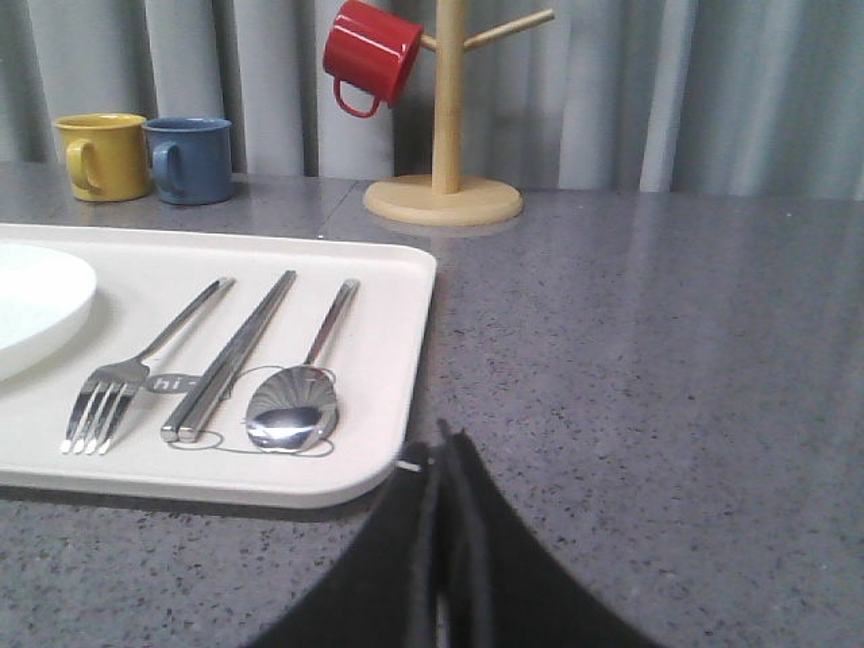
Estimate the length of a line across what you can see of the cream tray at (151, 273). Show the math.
True size ≈ 18.3 cm
Opposite edges: (47, 358), (414, 380)
Size in the image = √((414 − 47)² + (380 − 358)²) = 368 px
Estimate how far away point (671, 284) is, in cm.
45.9
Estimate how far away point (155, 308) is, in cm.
39.0
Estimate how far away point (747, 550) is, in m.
0.230
